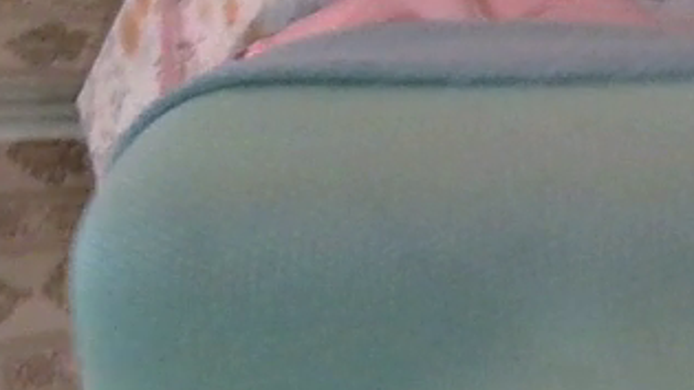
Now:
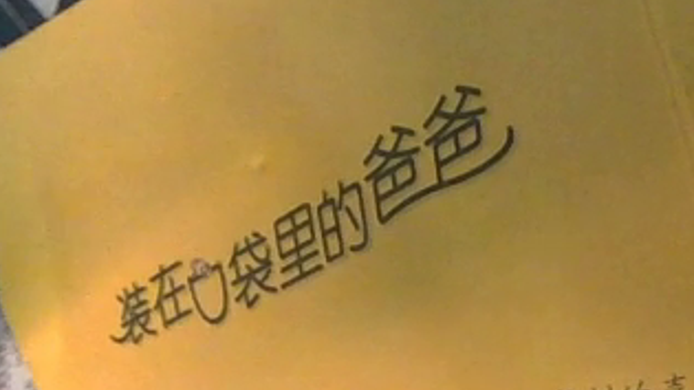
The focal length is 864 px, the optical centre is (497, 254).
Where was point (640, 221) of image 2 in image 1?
out of view
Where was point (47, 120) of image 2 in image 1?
out of view
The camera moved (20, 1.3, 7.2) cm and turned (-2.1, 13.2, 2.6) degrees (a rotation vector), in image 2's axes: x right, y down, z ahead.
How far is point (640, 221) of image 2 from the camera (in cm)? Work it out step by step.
In image 1: out of view, so can't triangulate
Estimated depth ~ 9.3 cm
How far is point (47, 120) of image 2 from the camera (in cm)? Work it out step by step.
In image 1: out of view, so can't triangulate
Estimated depth ~ 14.3 cm
